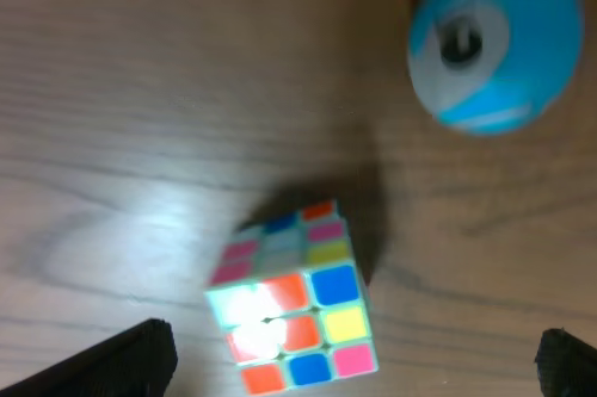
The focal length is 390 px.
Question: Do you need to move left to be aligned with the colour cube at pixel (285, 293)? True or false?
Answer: True.

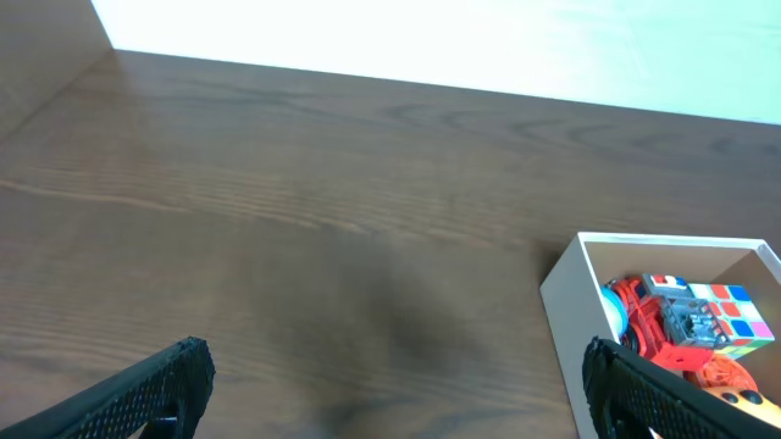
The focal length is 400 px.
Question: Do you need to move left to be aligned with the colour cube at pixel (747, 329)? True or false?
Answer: False.

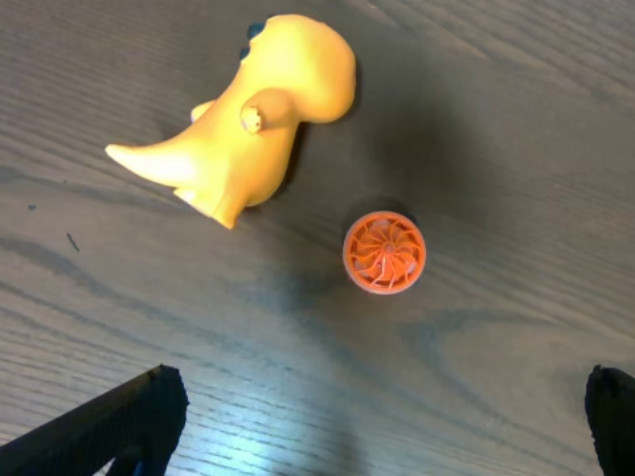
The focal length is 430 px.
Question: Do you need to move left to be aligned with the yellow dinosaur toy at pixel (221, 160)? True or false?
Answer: True.

